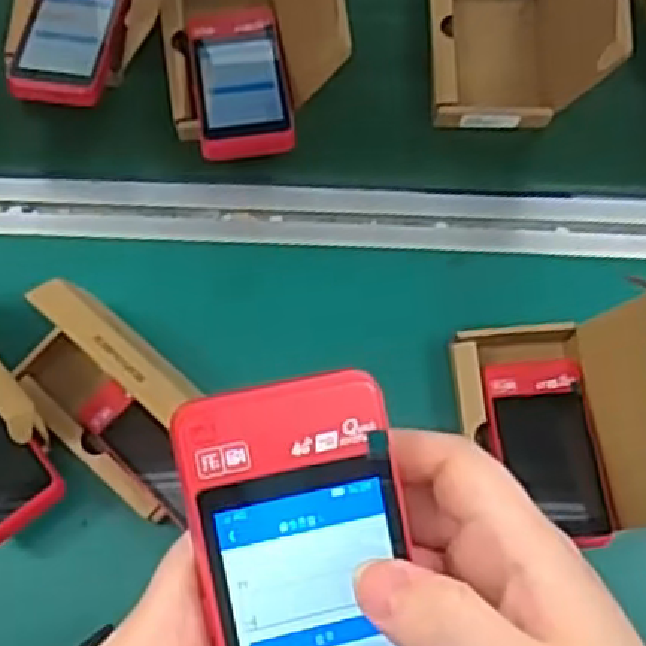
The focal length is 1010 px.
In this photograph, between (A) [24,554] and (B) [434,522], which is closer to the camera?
(B) [434,522]

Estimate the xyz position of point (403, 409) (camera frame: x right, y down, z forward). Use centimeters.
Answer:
(5.4, 5.8, 68.2)

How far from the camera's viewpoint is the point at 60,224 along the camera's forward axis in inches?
28.32

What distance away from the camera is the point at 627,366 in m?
0.615

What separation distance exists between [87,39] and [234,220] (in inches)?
6.58

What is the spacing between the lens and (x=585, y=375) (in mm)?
666

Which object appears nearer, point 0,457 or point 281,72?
point 0,457

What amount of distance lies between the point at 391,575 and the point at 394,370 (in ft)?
1.375

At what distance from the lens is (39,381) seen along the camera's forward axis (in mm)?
661

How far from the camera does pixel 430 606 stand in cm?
26.2

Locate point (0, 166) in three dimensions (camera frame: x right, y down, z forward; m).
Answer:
(-0.240, -0.117, 0.737)

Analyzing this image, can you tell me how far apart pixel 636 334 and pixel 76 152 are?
0.410m

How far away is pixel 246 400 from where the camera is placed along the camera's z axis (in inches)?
11.32

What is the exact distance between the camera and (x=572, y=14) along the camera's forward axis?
78.6 cm

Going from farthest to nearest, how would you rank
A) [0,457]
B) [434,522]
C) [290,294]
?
[290,294]
[0,457]
[434,522]

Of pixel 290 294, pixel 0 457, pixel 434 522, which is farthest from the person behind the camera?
pixel 290 294

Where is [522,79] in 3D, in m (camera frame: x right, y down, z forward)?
(0.149, -0.182, 0.775)

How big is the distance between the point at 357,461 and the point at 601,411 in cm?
38.7

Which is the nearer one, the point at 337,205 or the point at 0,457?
the point at 0,457

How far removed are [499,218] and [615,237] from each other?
0.084 meters

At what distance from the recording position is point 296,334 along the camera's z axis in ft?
2.286

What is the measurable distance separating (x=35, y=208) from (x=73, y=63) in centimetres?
10.7

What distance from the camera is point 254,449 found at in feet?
0.939
